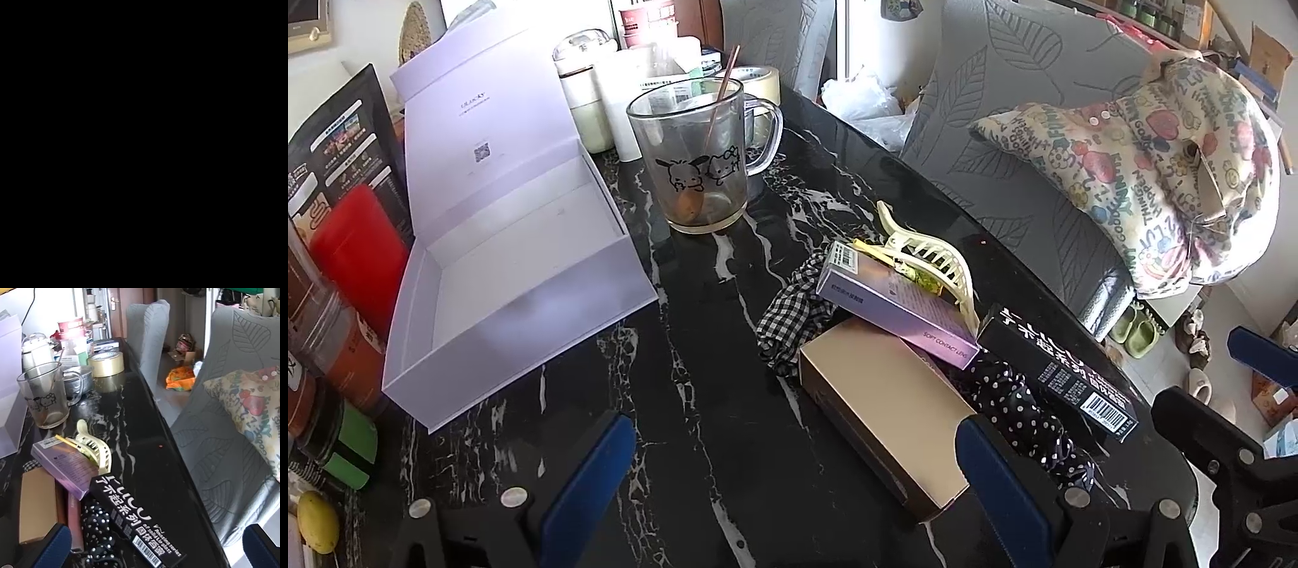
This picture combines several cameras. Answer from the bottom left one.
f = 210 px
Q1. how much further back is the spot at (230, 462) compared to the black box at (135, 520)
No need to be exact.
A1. 20 cm

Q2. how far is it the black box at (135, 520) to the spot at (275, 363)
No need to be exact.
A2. 36 cm

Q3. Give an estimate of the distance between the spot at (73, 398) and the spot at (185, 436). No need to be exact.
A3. 30 cm

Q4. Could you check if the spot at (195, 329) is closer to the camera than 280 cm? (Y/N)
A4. Y

